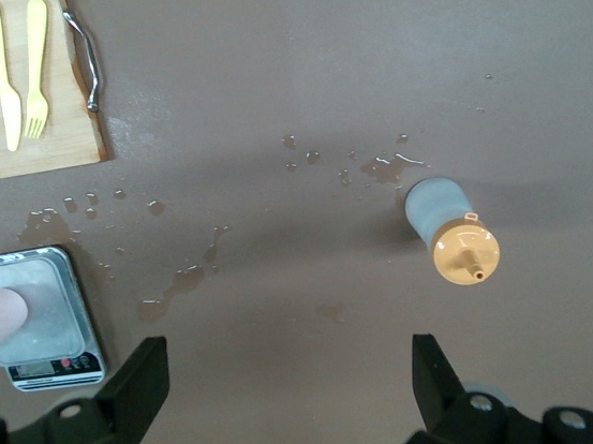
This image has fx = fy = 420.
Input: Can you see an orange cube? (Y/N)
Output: N
Input: Find the sauce bottle and give the pixel.
Output: (445, 218)
